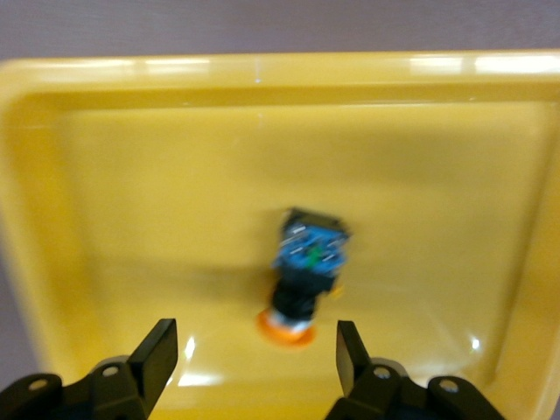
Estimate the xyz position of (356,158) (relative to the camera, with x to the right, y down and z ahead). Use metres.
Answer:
(0.043, -0.030, 0.196)

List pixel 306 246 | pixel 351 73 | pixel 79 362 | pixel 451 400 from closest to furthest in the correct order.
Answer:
pixel 451 400
pixel 351 73
pixel 306 246
pixel 79 362

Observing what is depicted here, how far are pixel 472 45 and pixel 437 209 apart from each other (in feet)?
0.304

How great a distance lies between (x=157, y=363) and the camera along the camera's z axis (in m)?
0.129

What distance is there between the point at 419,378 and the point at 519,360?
7.0 centimetres

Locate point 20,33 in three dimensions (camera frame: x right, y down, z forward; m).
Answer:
(-0.132, -0.090, 0.170)

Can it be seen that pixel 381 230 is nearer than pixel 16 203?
No

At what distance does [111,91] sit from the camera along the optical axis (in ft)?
0.510

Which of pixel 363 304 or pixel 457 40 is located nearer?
pixel 457 40

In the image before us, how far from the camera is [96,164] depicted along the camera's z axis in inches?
7.54

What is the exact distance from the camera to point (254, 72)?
6.08 inches

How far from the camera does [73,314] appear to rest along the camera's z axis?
20.6 cm

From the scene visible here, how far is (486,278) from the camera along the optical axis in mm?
227

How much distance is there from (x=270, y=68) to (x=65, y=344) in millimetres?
198

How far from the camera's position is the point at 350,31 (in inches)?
6.84

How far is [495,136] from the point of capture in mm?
194

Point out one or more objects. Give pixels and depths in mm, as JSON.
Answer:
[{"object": "tray floor", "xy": [115, 193], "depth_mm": 198}, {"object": "yellow-capped button", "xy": [308, 276], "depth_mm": 188}]

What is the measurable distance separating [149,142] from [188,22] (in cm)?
6.6
